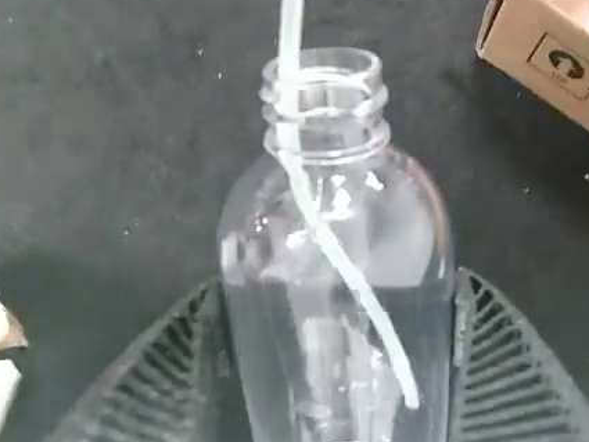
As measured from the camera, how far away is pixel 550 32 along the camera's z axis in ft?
0.642

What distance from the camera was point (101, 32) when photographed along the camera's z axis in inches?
9.91

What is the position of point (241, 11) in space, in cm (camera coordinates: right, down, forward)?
(-2.1, -8.2, 24.8)

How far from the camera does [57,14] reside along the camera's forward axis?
255mm

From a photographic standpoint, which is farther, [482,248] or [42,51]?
[42,51]

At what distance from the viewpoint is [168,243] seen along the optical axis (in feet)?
0.762

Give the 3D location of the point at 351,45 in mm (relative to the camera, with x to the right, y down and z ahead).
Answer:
(22, -68, 241)

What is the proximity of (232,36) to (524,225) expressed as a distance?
132mm

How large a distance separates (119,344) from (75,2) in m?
0.136

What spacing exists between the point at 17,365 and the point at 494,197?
179 millimetres

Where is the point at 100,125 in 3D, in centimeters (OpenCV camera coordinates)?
(-7.3, -3.6, 24.4)

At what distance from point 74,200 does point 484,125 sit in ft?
0.508

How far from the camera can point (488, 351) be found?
0.346 feet

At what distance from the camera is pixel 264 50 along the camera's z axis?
24.4 centimetres

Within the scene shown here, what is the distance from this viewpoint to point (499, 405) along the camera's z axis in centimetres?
9.4

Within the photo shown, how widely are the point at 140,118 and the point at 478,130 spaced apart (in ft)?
0.418

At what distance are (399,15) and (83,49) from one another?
12.4cm

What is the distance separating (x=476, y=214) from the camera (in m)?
0.224

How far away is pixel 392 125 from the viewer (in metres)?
0.233
